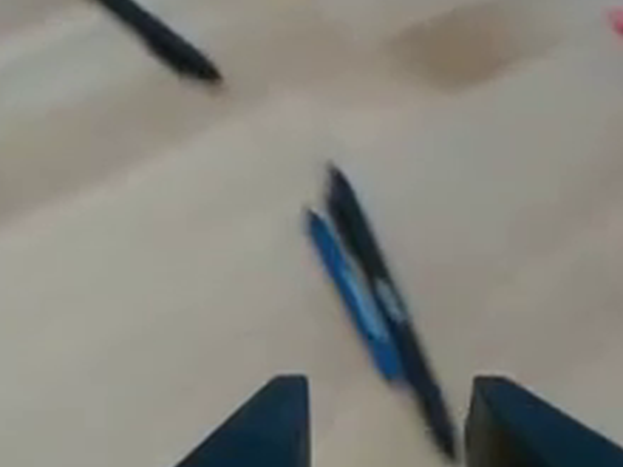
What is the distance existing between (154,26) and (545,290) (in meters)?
0.23

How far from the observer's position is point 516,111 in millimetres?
474

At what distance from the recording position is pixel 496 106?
0.47 m

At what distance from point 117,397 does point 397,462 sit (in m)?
0.11

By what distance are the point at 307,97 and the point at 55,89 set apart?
0.12 metres

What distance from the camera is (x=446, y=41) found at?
493 mm

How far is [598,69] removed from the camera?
50.3 centimetres

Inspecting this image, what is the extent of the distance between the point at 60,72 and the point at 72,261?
10.4 cm

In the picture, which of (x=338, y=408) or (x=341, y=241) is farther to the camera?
(x=341, y=241)

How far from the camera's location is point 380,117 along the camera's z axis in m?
0.45

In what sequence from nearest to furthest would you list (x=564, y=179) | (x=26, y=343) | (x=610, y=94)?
(x=26, y=343) < (x=564, y=179) < (x=610, y=94)

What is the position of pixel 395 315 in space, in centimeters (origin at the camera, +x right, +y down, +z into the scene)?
(3.5, 3.5, 38.8)

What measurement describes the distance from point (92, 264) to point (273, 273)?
0.08 metres

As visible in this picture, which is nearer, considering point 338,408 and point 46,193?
point 338,408

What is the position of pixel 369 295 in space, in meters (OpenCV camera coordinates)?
(0.025, 0.027, 0.392)

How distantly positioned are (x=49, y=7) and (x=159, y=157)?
0.10 m

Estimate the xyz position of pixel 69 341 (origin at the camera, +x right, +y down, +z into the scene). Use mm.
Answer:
(-95, 43, 359)

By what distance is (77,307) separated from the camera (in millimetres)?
367

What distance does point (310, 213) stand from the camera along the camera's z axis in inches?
16.20

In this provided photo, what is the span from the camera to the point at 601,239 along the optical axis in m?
0.44

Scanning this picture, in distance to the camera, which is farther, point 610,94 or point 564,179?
point 610,94

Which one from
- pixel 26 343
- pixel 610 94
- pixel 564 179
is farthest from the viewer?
pixel 610 94

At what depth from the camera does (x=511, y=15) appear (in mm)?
515
